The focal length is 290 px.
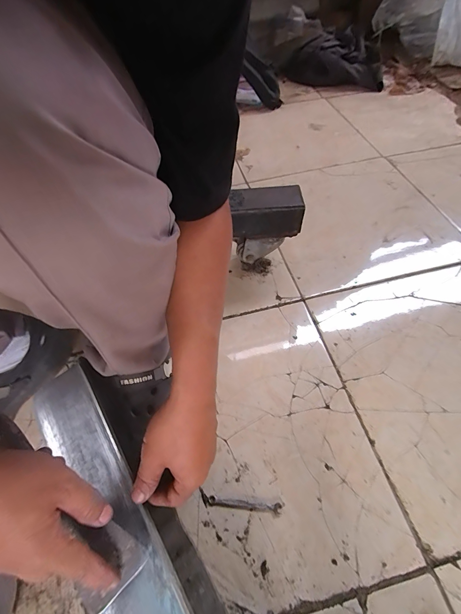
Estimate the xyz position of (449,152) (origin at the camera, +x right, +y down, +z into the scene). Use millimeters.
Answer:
(623, -442, 830)

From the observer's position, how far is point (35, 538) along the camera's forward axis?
0.216 meters

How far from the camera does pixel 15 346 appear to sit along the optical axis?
0.434 m

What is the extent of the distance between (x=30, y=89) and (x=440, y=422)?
0.568m

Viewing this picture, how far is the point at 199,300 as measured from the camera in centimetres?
27.9

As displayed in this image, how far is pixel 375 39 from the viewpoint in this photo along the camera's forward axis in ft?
3.757

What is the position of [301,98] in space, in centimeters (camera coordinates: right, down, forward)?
(25.8, -75.7, 105.6)

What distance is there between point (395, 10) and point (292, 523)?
1692 mm

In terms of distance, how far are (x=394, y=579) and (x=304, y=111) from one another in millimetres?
1208

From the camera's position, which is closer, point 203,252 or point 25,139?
point 25,139

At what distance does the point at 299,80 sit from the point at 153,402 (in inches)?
51.62

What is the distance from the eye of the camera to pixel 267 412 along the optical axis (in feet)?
1.490

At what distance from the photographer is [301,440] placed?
430 millimetres

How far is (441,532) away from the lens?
0.367m

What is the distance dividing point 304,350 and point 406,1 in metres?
1.429

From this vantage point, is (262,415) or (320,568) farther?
(262,415)

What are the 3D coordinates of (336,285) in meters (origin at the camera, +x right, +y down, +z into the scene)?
(0.210, -0.042, 0.577)

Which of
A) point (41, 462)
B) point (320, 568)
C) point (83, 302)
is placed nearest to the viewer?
point (83, 302)

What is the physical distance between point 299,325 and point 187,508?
13.06 inches

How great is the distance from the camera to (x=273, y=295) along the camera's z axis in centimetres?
57.9

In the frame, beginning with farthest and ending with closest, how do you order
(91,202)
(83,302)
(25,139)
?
(83,302), (91,202), (25,139)

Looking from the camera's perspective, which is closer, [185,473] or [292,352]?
[185,473]

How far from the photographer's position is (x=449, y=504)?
38.2cm
